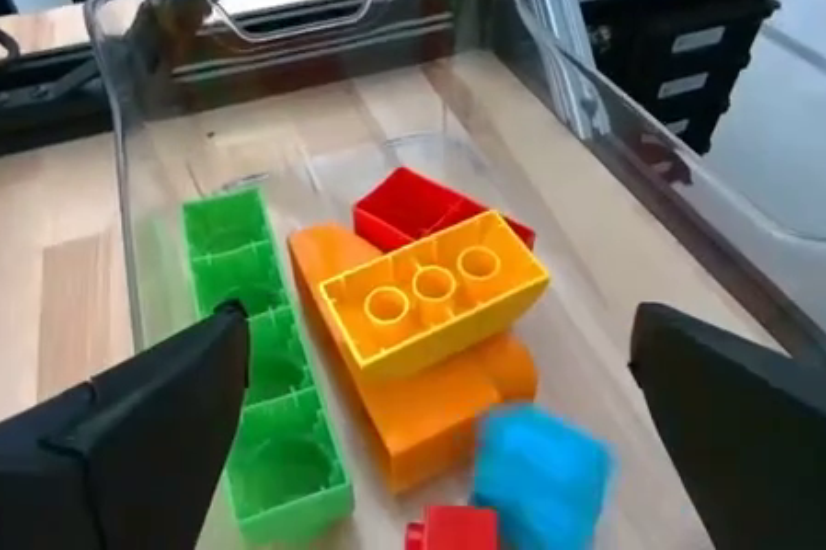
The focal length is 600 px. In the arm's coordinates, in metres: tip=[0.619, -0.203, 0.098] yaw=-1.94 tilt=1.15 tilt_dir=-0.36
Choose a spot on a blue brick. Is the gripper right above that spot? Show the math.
Blue brick: at (538, 458)
Going straight down, the gripper lands at: (435, 491)
Offset right in the image ≈ 0.027 m
Offset up in the image ≈ 0.003 m
Image right, in the arm's axes = (cos(yaw), sin(yaw)) = (cos(-1.94), sin(-1.94)) = (-0.361, -0.933)
Image up, in the arm's axes = (-sin(yaw), cos(yaw)) = (0.933, -0.361)
Move = offset right × image right + offset up × image up = 0.027 × (-0.361, -0.933) + 0.003 × (0.933, -0.361) = (-0.007, -0.026) m
Target = tip + move = (0.619, -0.203) + (-0.007, -0.026) = (0.612, -0.229) m
Length of the move = √((-0.007)² + (-0.026)²) = 0.027 m
Lined up (within 0.02 m)? 0.027 ≥ 0.02, so no
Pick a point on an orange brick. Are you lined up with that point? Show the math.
Orange brick: at (433, 293)
Going straight down, the gripper lands at: (435, 491)
Offset right in the image ≈ 0.001 m
Offset up in the image ≈ 0.051 m
Image right, in the arm's axes = (cos(yaw), sin(yaw)) = (cos(-1.94), sin(-1.94)) = (-0.361, -0.933)
Image up, in the arm's axes = (-sin(yaw), cos(yaw)) = (0.933, -0.361)
Move = offset right × image right + offset up × image up = 0.001 × (-0.361, -0.933) + 0.051 × (0.933, -0.361) = (0.047, -0.019) m
Target = tip + move = (0.619, -0.203) + (0.047, -0.019) = (0.666, -0.222) m
Length of the move = √(0.047² + (-0.019)²) = 0.051 m
Lined up (within 0.02 m)? 0.051 ≥ 0.02, so no
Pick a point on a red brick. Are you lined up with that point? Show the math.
Red brick: at (414, 206)
Going straight down, the gripper lands at: (435, 491)
Offset right in the image ≈ -0.003 m
Offset up in the image ≈ 0.105 m
Image right, in the arm's axes = (cos(yaw), sin(yaw)) = (cos(-1.94), sin(-1.94)) = (-0.361, -0.933)
Image up, in the arm's axes = (-sin(yaw), cos(yaw)) = (0.933, -0.361)
Move = offset right × image right + offset up × image up = -0.003 × (-0.361, -0.933) + 0.105 × (0.933, -0.361) = (0.099, -0.035) m
Target = tip + move = (0.619, -0.203) + (0.099, -0.035) = (0.718, -0.238) m
Length of the move = √(0.099² + (-0.035)²) = 0.105 m
Lined up (within 0.02 m)? 0.105 ≥ 0.02, so no
